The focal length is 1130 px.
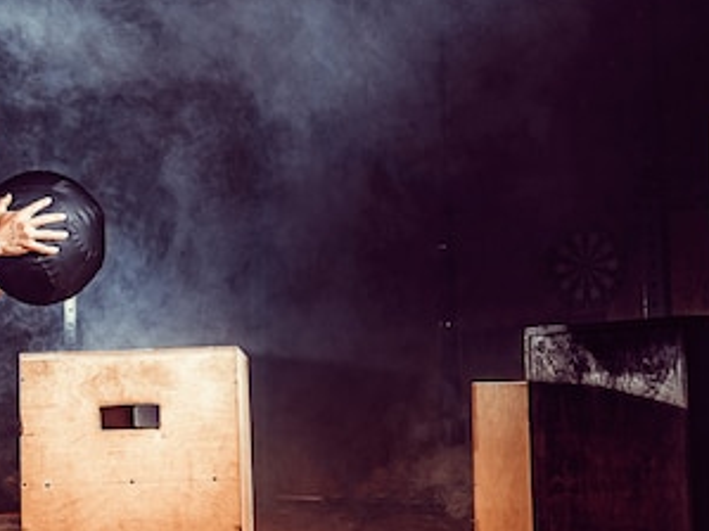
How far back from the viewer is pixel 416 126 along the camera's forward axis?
25.2 feet

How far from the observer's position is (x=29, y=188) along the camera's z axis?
440 centimetres

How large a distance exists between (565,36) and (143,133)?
306 centimetres

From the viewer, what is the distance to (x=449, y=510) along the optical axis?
7.18 metres

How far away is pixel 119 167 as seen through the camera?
8.19 m

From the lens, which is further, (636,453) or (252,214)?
(252,214)

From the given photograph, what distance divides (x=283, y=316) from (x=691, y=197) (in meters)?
2.80

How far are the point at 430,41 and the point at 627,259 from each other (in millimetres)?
1989

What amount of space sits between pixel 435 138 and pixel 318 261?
116 centimetres

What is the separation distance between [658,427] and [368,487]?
15.5 feet

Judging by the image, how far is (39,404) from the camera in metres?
3.79

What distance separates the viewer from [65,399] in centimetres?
379

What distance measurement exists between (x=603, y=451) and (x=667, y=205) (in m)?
4.03

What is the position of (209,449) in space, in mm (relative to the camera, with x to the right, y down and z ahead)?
(-489, 619, 3817)

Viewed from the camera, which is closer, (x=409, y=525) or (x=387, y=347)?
(x=409, y=525)

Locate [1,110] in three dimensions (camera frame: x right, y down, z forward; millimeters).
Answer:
(-2663, -1171, 8378)

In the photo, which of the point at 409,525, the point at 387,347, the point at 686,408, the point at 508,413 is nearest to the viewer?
the point at 686,408

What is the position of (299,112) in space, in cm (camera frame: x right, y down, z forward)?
(-38, -107, 791)

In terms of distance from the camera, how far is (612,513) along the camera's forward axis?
318 cm

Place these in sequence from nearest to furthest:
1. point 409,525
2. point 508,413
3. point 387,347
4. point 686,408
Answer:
point 686,408, point 508,413, point 409,525, point 387,347

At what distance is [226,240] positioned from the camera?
8.03 m

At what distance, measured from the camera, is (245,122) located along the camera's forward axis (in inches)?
316
